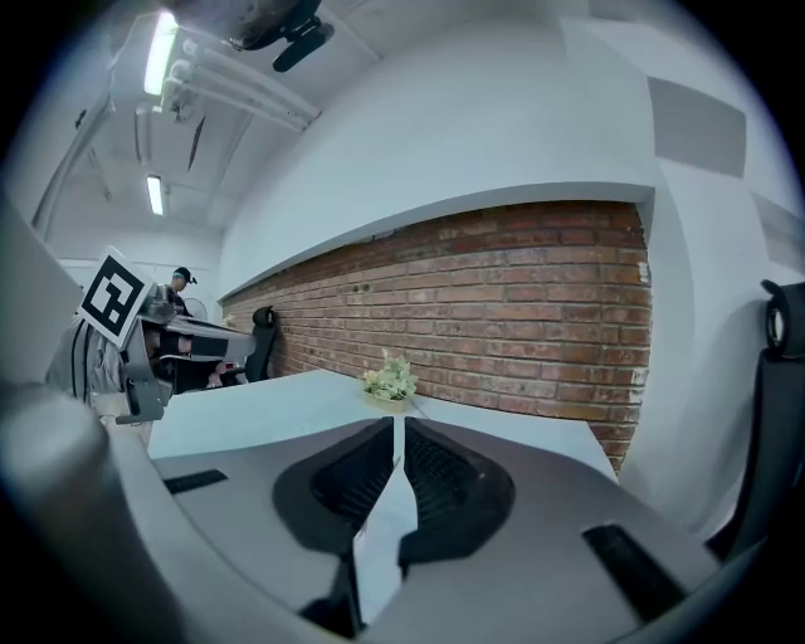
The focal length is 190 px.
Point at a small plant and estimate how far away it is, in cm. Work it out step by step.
Location: (393, 383)
Edges: (376, 397), (407, 362)
Span in the image = sqrt((407 - 376)^2 + (397 - 362)^2) = 47 px
True span: about 15.3 cm
Depth = focal length * true span / span in the image = 190 * 15.3 / 47 = 61.9 cm
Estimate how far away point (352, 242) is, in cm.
85.0
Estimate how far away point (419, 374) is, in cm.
70.8
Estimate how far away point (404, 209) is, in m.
0.587
